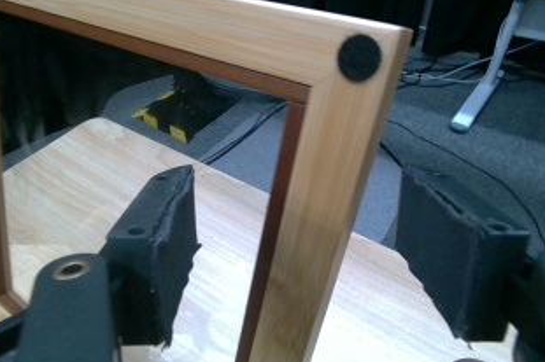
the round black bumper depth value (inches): 3.7
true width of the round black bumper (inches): 0.4
